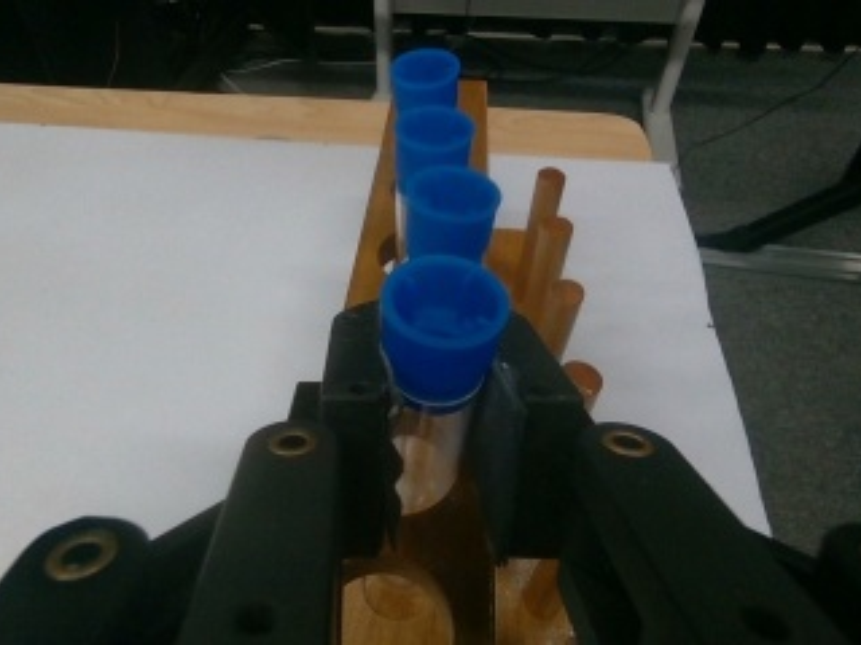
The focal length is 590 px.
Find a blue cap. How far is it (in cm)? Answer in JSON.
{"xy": [421, 348], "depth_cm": 7.8}
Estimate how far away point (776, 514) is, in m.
0.833
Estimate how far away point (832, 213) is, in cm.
106.5
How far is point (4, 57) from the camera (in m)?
1.370
